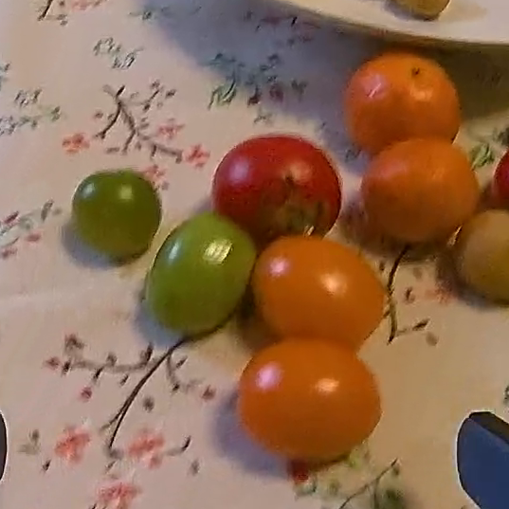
Of the orange fruit at (397, 97) or the orange tomato at (308, 400), which one would someone be wrong to call the one on the right in this photo?
The orange tomato

With x increasing to the right across the image, is the x-coordinate of the orange tomato at (308, 400) greater than that of the orange fruit at (397, 97)?
No

If the image is covered over from the bottom upward, is the orange tomato at (308, 400) hidden before the orange fruit at (397, 97)?
Yes

